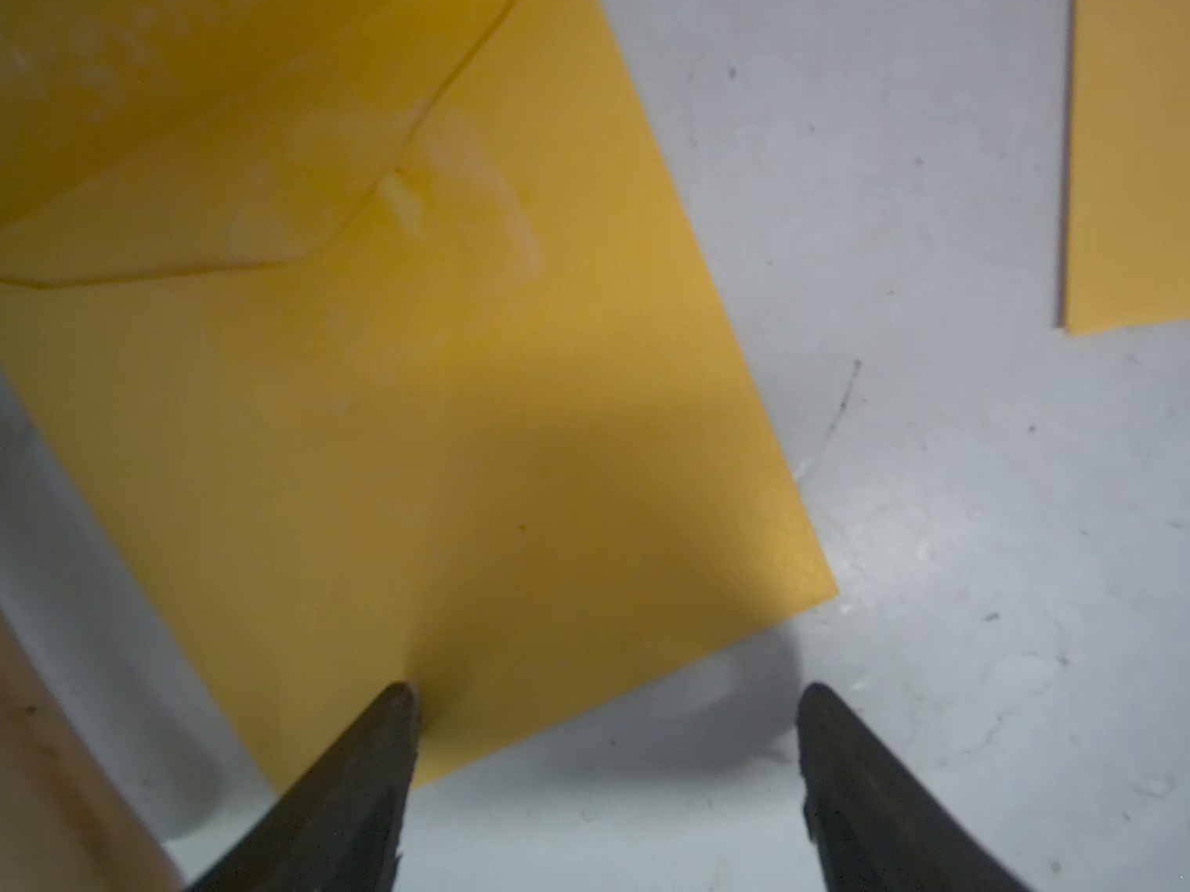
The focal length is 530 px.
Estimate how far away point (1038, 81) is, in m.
0.080
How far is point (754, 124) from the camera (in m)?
0.080
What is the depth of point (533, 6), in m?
0.077
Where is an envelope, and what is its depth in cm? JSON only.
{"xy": [361, 401], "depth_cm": 8.7}
